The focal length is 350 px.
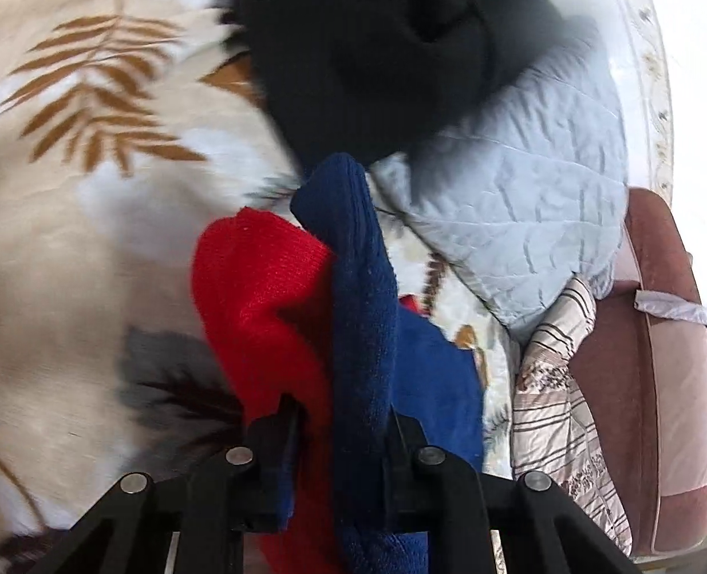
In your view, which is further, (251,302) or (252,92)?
(252,92)

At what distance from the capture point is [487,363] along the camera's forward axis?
1.649 ft

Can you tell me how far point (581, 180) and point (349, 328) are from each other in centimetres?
45.3

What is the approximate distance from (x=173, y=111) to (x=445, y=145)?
10.09 inches

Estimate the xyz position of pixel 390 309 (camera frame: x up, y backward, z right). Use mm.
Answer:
(-6, -99, 10)

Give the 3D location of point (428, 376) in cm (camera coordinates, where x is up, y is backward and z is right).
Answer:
(-7.4, -28.1, 6.3)

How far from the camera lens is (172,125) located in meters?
0.176

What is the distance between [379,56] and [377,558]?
0.915ft

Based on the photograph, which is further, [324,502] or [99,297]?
[99,297]

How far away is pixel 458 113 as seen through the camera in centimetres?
25.9

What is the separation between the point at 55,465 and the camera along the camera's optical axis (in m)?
0.089

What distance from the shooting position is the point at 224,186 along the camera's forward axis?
0.659 ft

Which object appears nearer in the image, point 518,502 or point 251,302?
point 518,502

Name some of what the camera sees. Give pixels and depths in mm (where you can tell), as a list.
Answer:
- striped cloth (553,398): 573 mm
- leaf-patterned blanket (38,266): 103 mm
- small knit sweater (364,277): 99 mm
- pink seat (656,380)

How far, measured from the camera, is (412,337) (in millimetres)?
279

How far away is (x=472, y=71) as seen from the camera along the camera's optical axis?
235 mm

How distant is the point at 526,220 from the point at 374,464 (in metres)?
0.396

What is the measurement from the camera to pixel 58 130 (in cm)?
11.2
